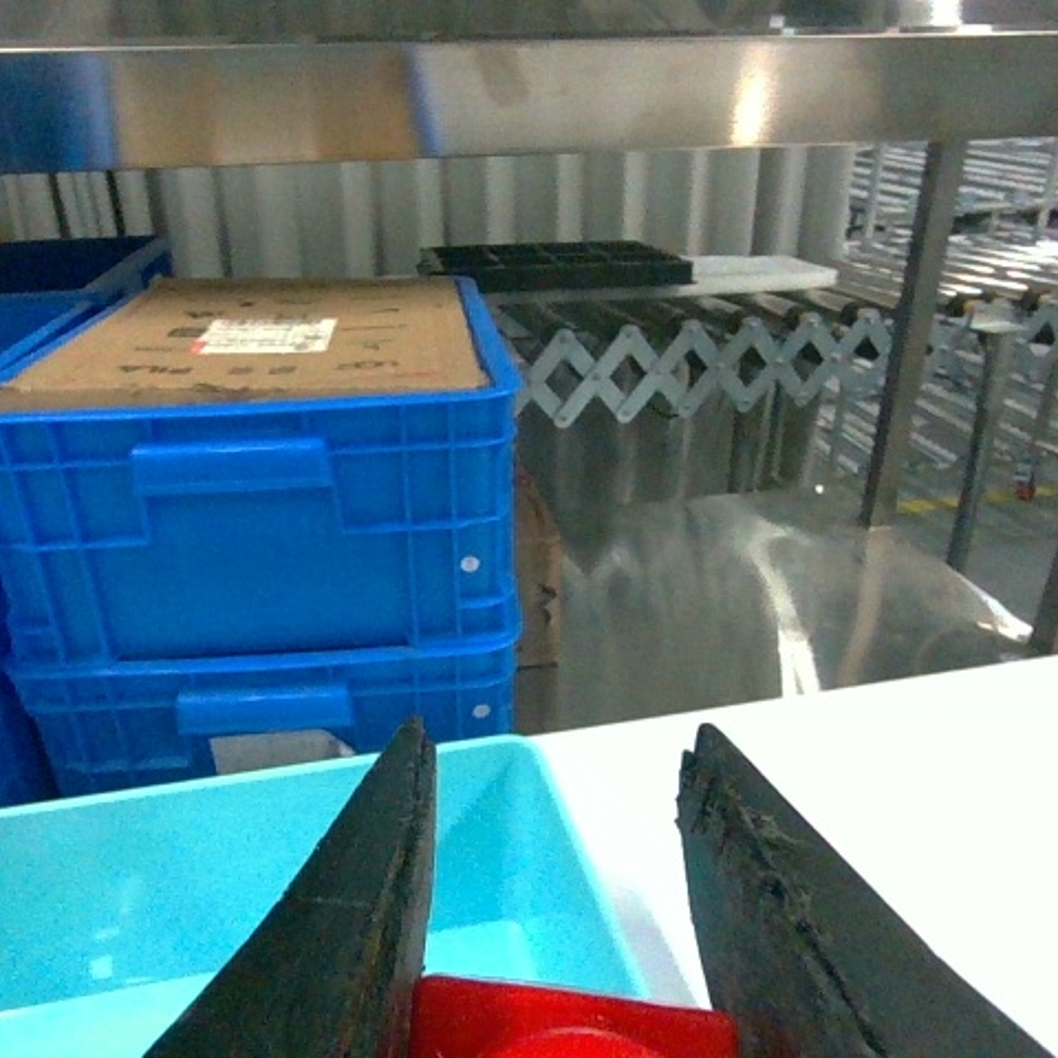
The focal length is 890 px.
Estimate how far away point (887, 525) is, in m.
1.274
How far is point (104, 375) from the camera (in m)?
0.552
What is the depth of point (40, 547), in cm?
49.2
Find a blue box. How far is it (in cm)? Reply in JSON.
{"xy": [340, 523], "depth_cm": 50.2}
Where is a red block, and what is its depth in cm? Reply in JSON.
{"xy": [463, 1019], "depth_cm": 7.7}
